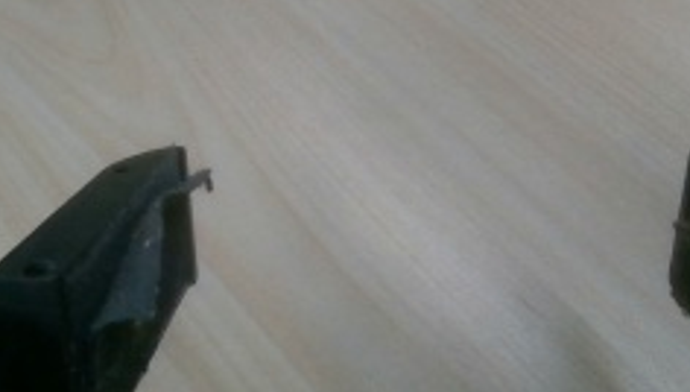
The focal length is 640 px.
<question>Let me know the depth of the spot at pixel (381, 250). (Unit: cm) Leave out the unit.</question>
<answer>13.9</answer>
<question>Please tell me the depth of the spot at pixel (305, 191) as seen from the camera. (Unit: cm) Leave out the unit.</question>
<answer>14.7</answer>
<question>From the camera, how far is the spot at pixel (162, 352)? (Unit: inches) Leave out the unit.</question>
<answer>5.2</answer>
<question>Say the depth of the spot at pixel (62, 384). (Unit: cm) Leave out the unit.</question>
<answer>6.7</answer>
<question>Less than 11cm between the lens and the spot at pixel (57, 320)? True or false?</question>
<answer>True</answer>
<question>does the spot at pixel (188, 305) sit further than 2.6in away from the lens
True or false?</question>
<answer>True</answer>
